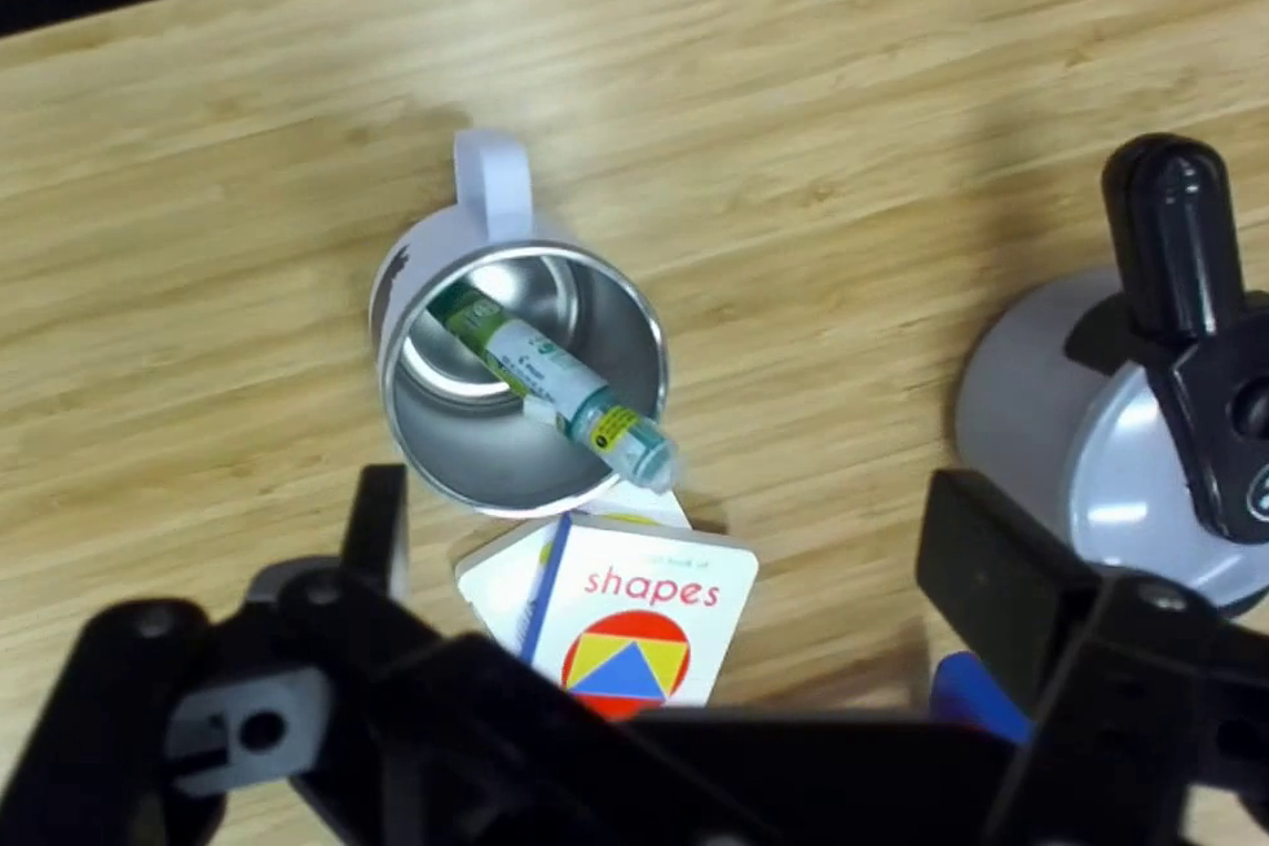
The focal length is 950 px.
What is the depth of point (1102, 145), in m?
0.399
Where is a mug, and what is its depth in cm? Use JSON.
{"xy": [494, 458], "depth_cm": 33.2}
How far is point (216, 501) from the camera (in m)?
0.388
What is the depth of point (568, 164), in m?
0.364
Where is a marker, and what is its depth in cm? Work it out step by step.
Position in the image: (547, 374)
Opposite edges: (536, 415), (578, 359)
Size in the image = √((578 - 536)² + (415 - 359)²) = 70 px
Real size ≈ 2.2 cm
Distance from the camera = focal length × real size / size in the image = 950 × 2.2 / 70 = 29.9 cm
